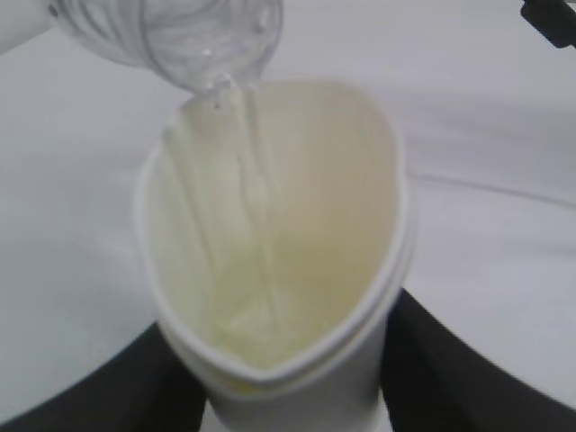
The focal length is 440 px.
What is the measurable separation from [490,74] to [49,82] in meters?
0.365

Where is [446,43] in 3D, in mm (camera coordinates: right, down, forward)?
(152, -156, 432)

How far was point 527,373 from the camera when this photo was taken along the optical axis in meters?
0.187

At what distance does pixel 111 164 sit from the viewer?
0.275 metres

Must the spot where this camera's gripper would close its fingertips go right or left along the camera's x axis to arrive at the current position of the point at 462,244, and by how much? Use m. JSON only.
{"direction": "right", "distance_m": 0.090}

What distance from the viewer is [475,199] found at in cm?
26.8

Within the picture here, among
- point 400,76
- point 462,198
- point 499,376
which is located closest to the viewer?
point 499,376

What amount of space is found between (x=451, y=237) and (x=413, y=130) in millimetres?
104

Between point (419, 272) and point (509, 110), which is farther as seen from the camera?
point (509, 110)

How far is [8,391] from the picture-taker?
0.169 m

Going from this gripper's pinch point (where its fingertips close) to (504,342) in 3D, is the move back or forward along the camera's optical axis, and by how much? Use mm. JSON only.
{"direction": "forward", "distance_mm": 77}

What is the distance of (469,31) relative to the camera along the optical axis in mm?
460

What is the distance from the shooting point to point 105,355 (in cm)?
18.3

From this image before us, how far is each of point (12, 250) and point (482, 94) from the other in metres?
0.345

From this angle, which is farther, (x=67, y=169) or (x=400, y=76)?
(x=400, y=76)

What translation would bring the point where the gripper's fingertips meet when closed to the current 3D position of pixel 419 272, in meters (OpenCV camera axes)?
(0.063, 0.002, 0.103)

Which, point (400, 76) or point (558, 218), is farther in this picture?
point (400, 76)

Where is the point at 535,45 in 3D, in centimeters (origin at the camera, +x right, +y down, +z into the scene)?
(24.3, -15.8, 44.4)

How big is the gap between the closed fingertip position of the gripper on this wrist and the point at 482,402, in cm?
6.0

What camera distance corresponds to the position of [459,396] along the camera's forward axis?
6.9cm

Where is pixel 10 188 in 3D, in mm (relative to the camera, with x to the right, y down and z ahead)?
(-159, -9, 253)

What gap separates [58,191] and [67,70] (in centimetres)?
15.1

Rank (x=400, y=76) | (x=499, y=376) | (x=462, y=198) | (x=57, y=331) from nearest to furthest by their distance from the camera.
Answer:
1. (x=499, y=376)
2. (x=57, y=331)
3. (x=462, y=198)
4. (x=400, y=76)

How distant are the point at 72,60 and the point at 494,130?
34.0 cm

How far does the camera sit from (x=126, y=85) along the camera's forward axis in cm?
34.8

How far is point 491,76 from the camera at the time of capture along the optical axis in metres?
0.386

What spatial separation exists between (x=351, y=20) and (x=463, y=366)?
441 millimetres
